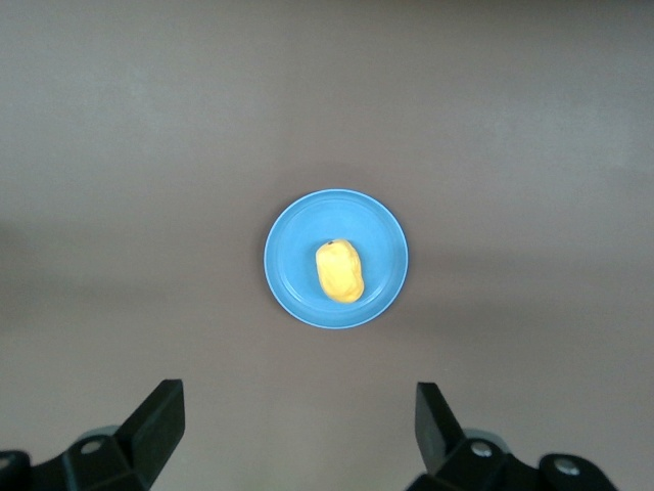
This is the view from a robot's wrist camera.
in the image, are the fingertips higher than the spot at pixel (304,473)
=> yes
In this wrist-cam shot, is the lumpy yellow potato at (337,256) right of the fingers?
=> yes
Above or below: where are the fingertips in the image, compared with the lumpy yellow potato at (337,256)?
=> below
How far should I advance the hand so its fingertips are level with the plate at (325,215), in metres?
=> 0.39 m
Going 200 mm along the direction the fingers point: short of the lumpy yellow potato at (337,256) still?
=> yes
